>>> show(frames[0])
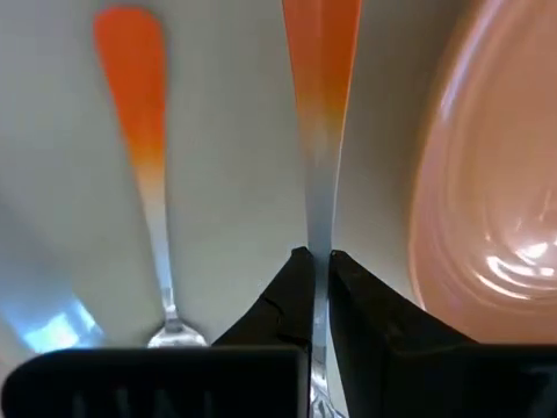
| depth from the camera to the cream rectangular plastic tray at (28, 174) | 139 millimeters |
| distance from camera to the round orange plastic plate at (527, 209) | 167 millimeters |
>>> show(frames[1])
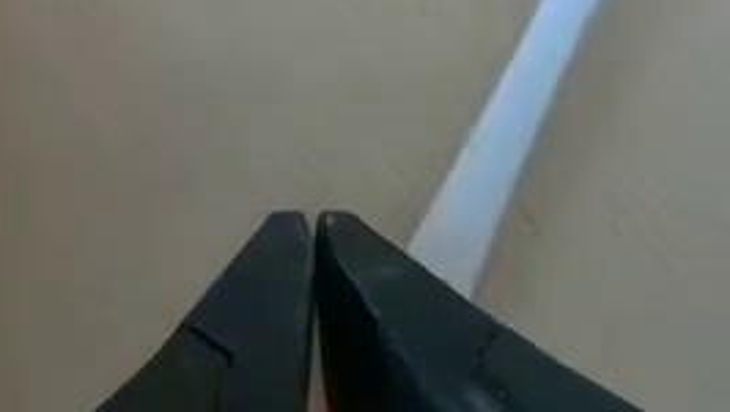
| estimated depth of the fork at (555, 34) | 117 millimeters |
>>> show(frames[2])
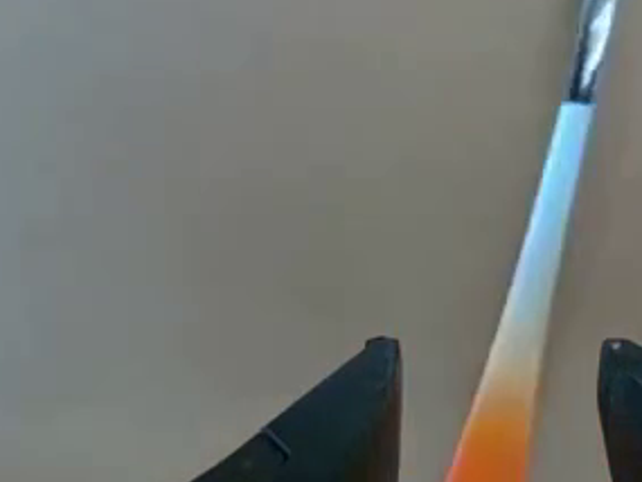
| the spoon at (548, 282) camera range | 126 millimeters |
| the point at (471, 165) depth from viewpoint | 121 millimeters |
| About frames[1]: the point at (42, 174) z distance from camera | 124 millimeters |
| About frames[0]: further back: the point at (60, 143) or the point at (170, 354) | the point at (60, 143) |
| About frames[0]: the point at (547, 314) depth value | 188 millimeters |
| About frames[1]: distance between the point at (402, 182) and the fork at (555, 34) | 28 millimeters |
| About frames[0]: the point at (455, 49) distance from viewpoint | 135 millimeters |
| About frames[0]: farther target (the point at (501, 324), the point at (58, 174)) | the point at (501, 324) |
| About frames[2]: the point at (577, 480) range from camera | 138 millimeters |
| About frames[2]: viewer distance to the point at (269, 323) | 132 millimeters |
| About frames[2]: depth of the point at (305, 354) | 133 millimeters |
